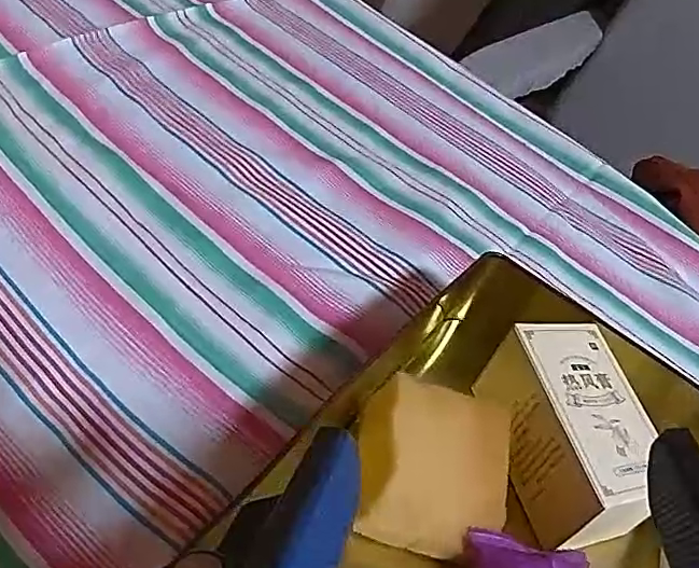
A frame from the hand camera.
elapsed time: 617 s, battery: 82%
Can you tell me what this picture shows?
A gripper's fingers reach over a shiny gold container holding a printed box, a tan piece and something purple, beside a colourful striped cloth.

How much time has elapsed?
617 seconds

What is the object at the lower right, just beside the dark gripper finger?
A small printed carton

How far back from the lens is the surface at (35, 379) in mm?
256 millimetres

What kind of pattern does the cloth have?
Multicoloured stripes

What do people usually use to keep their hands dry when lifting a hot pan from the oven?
Oven mitts

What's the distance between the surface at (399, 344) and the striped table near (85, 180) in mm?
199 millimetres

